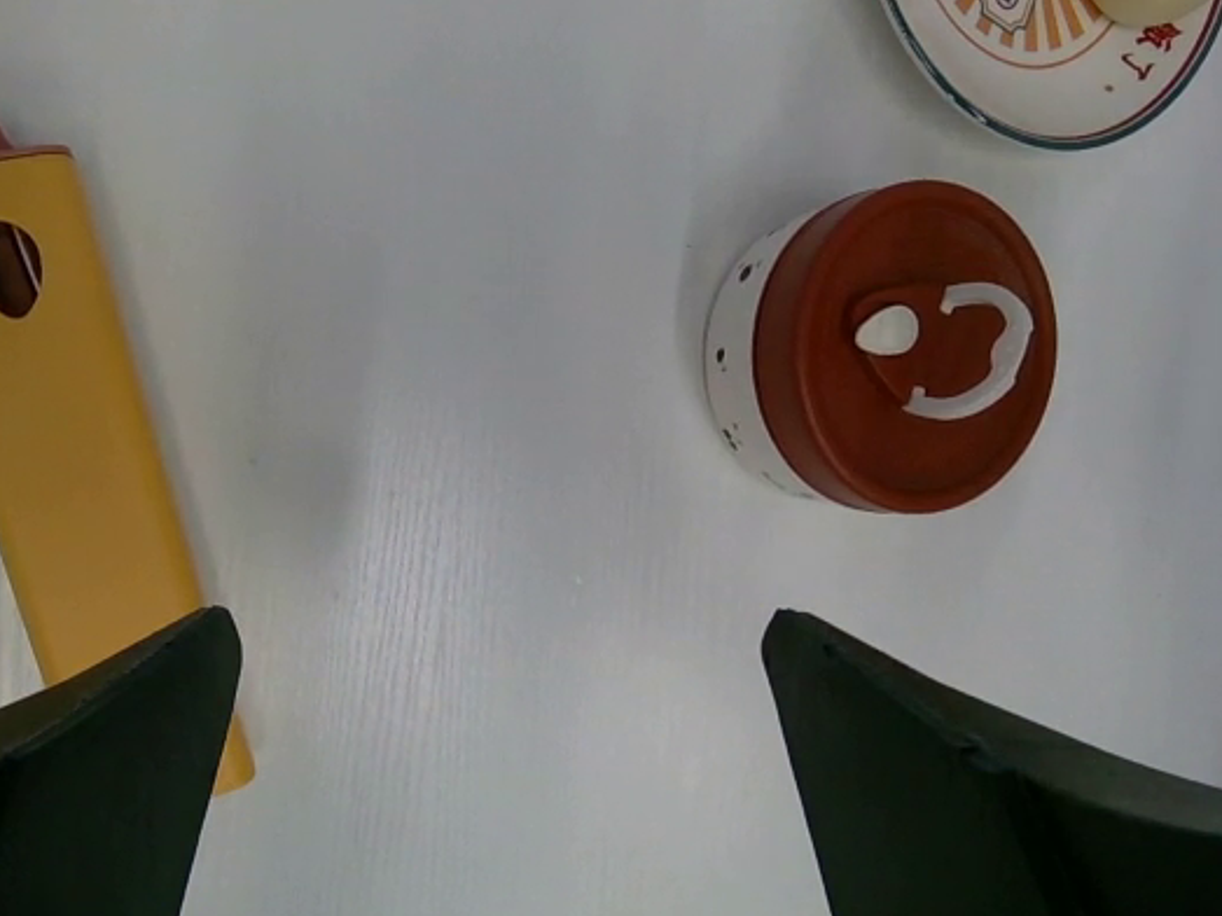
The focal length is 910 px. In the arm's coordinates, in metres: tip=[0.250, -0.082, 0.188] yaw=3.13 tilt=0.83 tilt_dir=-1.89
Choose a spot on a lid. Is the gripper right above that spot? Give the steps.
Lid: at (907, 316)
Spot straight below the gripper: (349, 531)
Gap right in the picture ≈ 0.174 m
Gap up in the picture ≈ 0.076 m
Picture right, in the arm's axes = (cos(yaw), sin(yaw)) = (cos(3.13), sin(3.13)) = (-1.000, 0.012)
Picture up, in the arm's axes = (-sin(yaw), cos(yaw)) = (-0.012, -1.000)
Move = gap right × picture right + gap up × picture up = 0.174 × (-1.000, 0.012) + 0.076 × (-0.012, -1.000) = (-0.175, -0.074) m
New position = tip + move = (0.250, -0.082) + (-0.175, -0.074) = (0.075, -0.156) m
Distance to move = √((-0.175)² + (-0.074)²) = 0.190 m
Lined up (within 0.02 m)? 0.190 ≥ 0.02, so no
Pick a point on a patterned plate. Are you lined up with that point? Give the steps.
Patterned plate: at (1001, 24)
Spot straight below the gripper: (349, 531)
Gap right in the picture ≈ 0.268 m
Gap up in the picture ≈ 0.209 m
Picture right, in the arm's axes = (cos(yaw), sin(yaw)) = (cos(3.13), sin(3.13)) = (-1.000, 0.012)
Picture up, in the arm's axes = (-sin(yaw), cos(yaw)) = (-0.012, -1.000)
Move = gap right × picture right + gap up × picture up = 0.268 × (-1.000, 0.012) + 0.209 × (-0.012, -1.000) = (-0.271, -0.206) m
New position = tip + move = (0.250, -0.082) + (-0.271, -0.206) = (-0.021, -0.288) m
Distance to move = √((-0.271)² + (-0.206)²) = 0.340 m
Lined up (within 0.02 m)? 0.340 ≥ 0.02, so no
